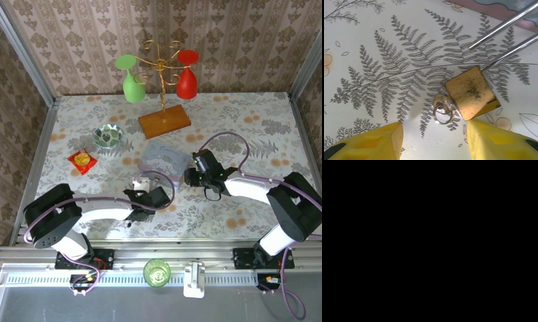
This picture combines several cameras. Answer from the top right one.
The small brass padlock at (471,91) closer than 9 cm to the fingertips? Yes or no?
Yes.

how far to the key at (445,104) from the fingertips
Round it.
2 cm.

